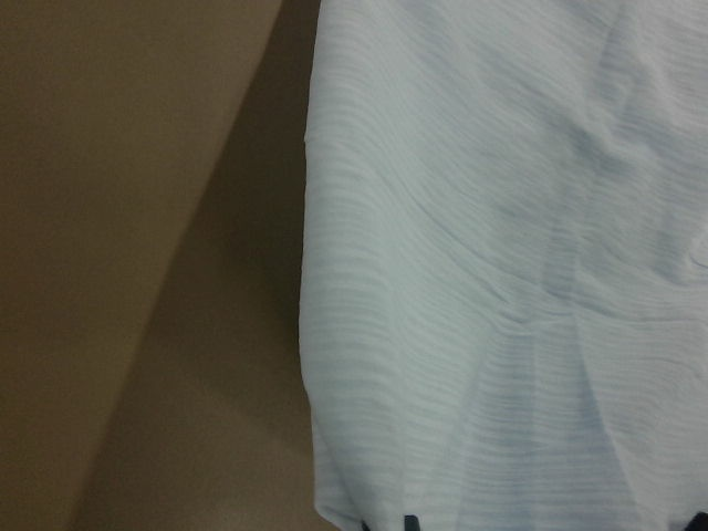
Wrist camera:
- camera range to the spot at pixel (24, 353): 20 centimeters
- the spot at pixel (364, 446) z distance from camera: 18 centimeters
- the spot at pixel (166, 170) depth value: 22 centimeters
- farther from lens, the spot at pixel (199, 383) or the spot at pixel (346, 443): the spot at pixel (199, 383)
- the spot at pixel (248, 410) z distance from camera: 24 centimeters
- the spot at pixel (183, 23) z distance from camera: 23 centimeters
